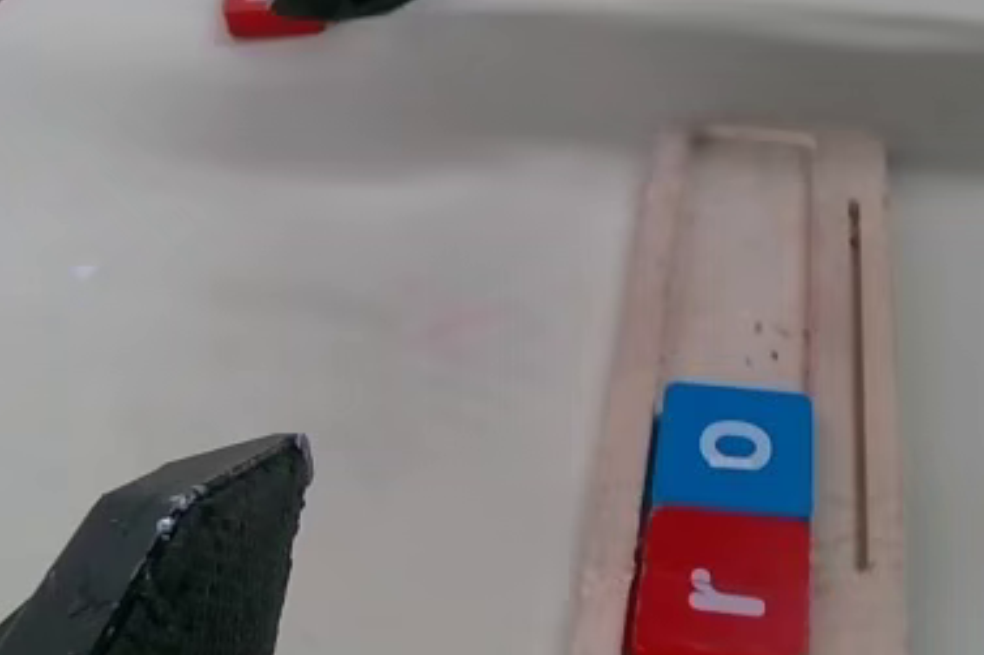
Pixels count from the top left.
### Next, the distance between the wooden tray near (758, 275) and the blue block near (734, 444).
55 millimeters

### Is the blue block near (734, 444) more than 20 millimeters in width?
yes

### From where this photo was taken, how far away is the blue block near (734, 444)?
203 millimeters

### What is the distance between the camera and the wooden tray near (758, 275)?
241 millimeters

